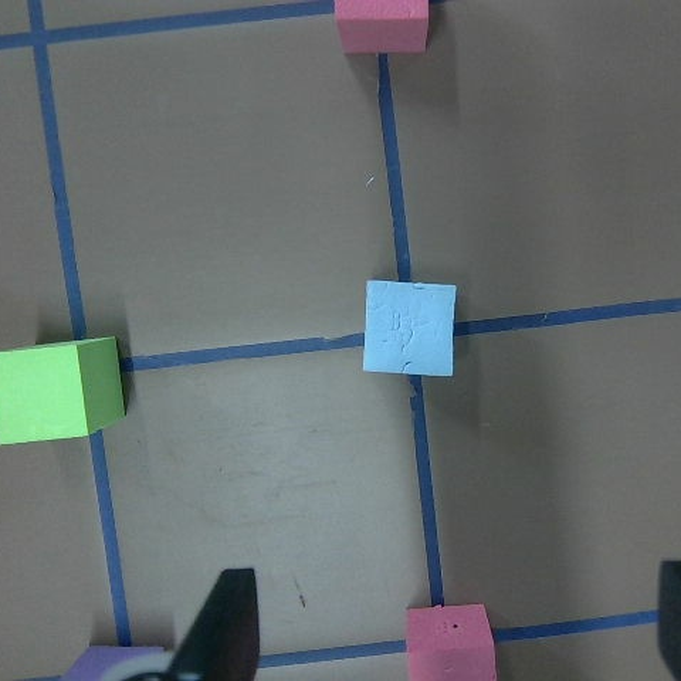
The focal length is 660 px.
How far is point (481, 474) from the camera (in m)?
0.515
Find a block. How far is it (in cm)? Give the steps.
Pixel: (409, 315)
Edges: (407, 374), (411, 285)
Apparent size = √((411 − 407)² + (374 − 285)²) = 89 px
Physical size ≈ 6.0 cm
Distance = focal length × physical size / apparent size = 660 × 6.0 / 89 = 44.5 cm
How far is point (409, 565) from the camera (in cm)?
52.3
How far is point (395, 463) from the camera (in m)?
0.512
